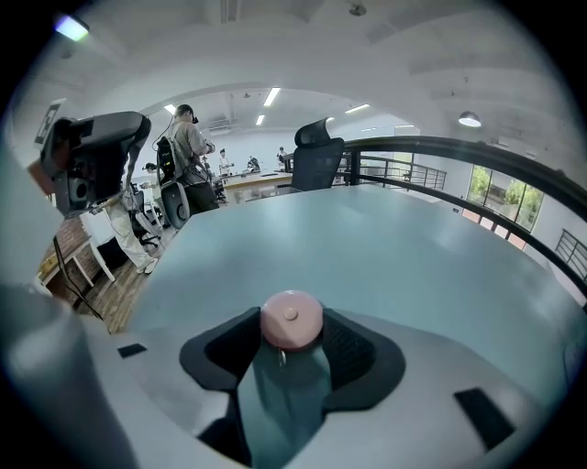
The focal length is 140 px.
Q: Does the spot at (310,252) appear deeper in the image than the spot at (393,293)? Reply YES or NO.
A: YES
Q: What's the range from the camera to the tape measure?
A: Approx. 8.8 centimeters
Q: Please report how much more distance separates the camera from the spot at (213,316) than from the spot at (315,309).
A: Approx. 2.2 centimeters
